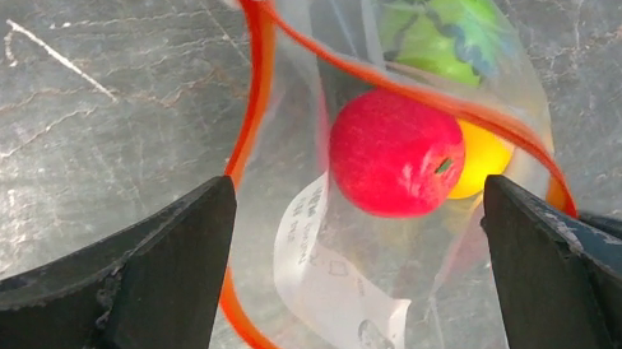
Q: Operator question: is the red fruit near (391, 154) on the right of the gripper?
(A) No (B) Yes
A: B
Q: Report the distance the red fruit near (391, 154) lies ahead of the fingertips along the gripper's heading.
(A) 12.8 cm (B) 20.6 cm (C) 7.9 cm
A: C
